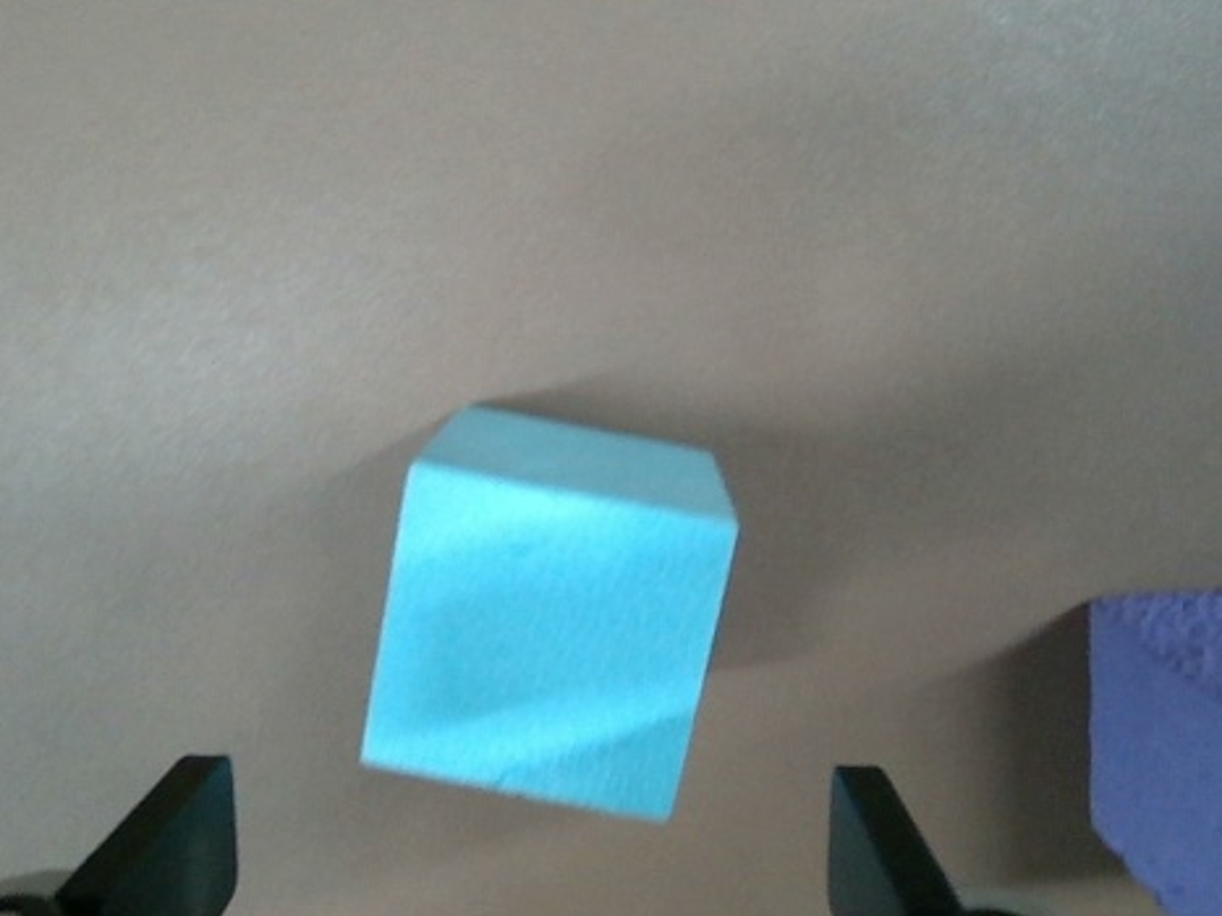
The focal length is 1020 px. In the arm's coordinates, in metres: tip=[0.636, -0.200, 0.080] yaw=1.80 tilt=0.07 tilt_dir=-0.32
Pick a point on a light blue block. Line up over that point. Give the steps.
Light blue block: pixel (550, 611)
Going straight down, the gripper lands at: (546, 752)
Gap right in the image ≈ 0.001 m
Gap up in the image ≈ 0.027 m
Image right, in the arm's axes = (cos(yaw), sin(yaw)) = (cos(1.80), sin(1.80)) = (-0.227, 0.974)
Image up, in the arm's axes = (-sin(yaw), cos(yaw)) = (-0.974, -0.227)
Move = gap right × image right + gap up × image up = 0.001 × (-0.227, 0.974) + 0.027 × (-0.974, -0.227) = (-0.027, -0.005) m
Target = tip + move = (0.636, -0.200) + (-0.027, -0.005) = (0.609, -0.205) m
Length of the move = √((-0.027)² + (-0.005)²) = 0.027 m
Lined up before moving (within 0.02 m)? 0.027 ≥ 0.02, so no
